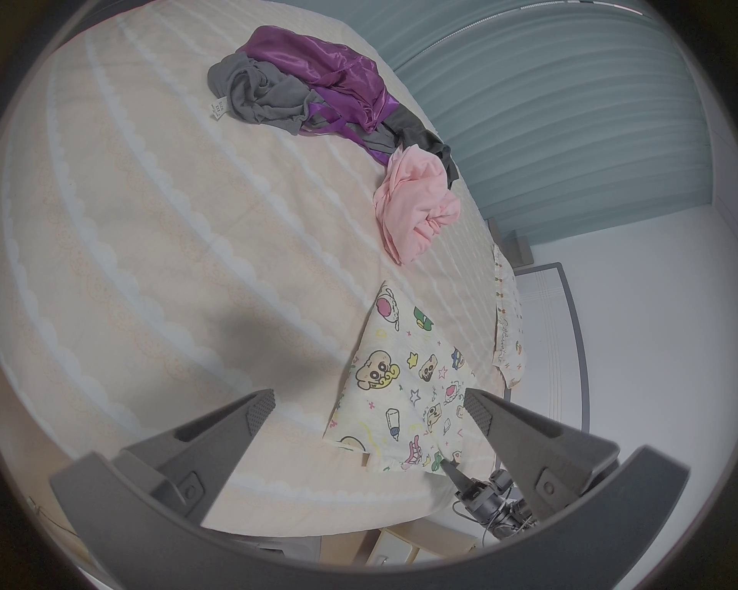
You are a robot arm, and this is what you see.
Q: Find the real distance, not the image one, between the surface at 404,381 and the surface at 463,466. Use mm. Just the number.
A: 492
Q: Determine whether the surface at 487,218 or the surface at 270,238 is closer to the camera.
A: surface at 270,238
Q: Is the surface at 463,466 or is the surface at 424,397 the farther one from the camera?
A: surface at 463,466
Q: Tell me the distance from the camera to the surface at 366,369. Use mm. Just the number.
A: 197
